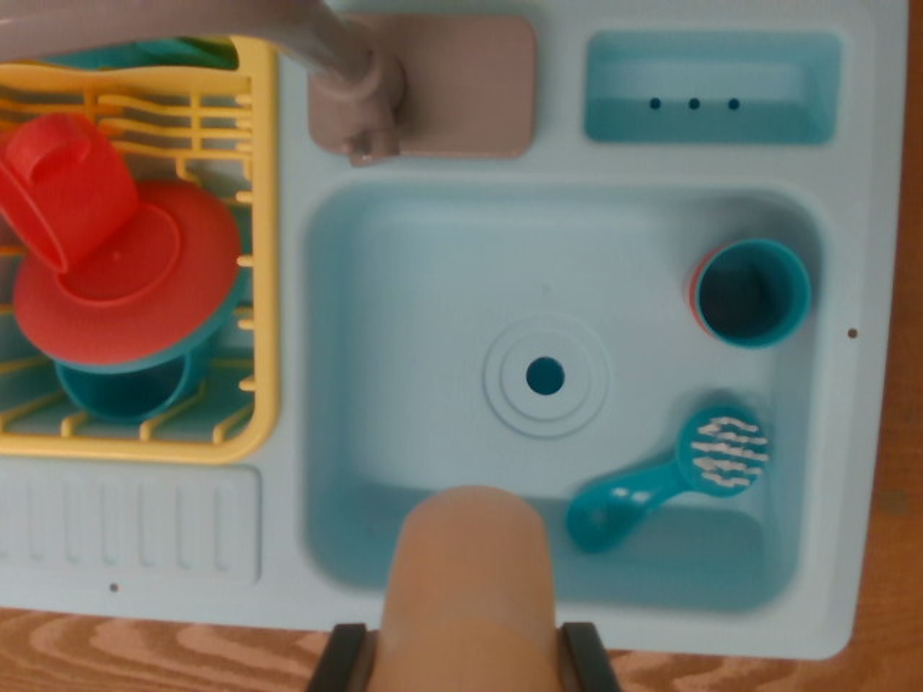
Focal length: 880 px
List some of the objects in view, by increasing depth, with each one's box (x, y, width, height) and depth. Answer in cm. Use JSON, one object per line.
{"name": "brown toy faucet", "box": [0, 0, 535, 166], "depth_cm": 29.0}
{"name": "red cup", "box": [0, 114, 138, 158], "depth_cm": 33.5}
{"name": "red plate", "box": [13, 182, 228, 184], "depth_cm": 36.5}
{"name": "yellow dish rack", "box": [0, 37, 280, 427], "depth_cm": 38.3}
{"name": "teal cup", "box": [56, 339, 157, 85], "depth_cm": 38.5}
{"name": "teal scrub brush", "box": [565, 407, 205, 145], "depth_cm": 38.5}
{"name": "teal cup", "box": [689, 239, 123, 110], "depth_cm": 38.6}
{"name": "light blue toy sink", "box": [0, 0, 907, 657], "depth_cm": 41.0}

